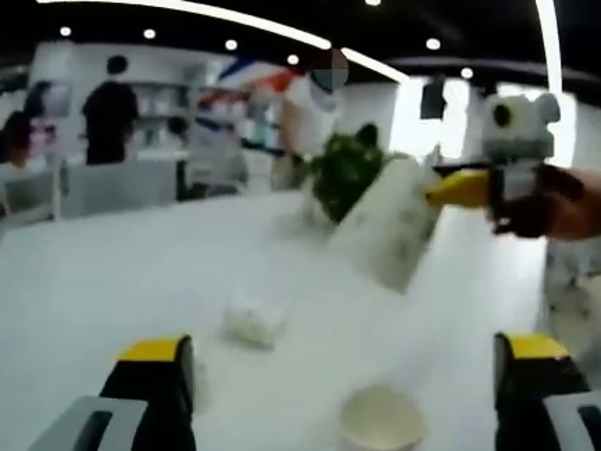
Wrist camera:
Query: Depth of pixel (281, 210) from the viewer?
(A) 54 centimeters
(B) 116 centimeters
Result: B
Query: How far away from the viewer does pixel (267, 214) sit?
(A) 109 centimeters
(B) 224 centimeters
(C) 461 centimeters
Result: A
Query: What's the depth to pixel (145, 52)?
(A) 82 centimeters
(B) 382 centimeters
(C) 177 centimeters
(D) 38 centimeters
Result: B
Query: Which of these two is further from the camera: the paper cup at (381, 423), pixel (347, 311)?
(A) the paper cup at (381, 423)
(B) pixel (347, 311)
Result: B
